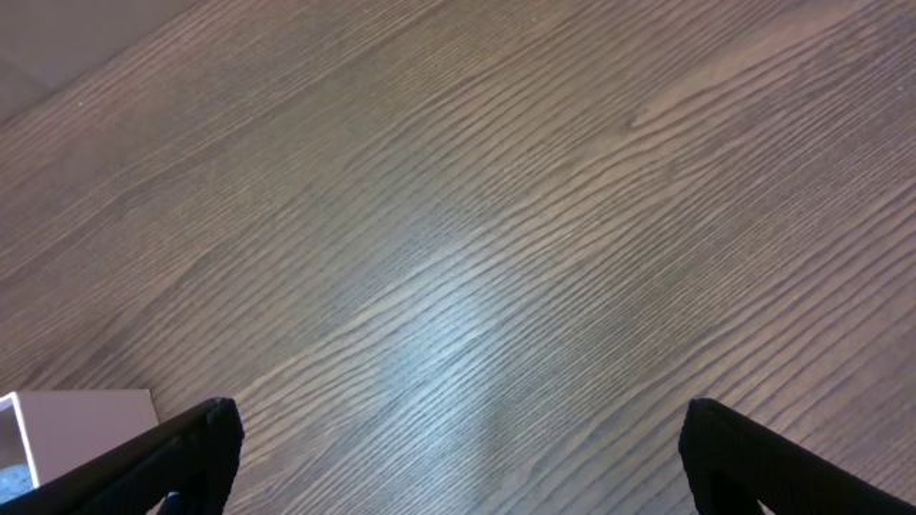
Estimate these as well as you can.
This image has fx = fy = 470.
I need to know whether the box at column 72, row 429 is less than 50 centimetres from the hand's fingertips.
Yes.
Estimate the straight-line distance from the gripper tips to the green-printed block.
No green-printed block in this image.
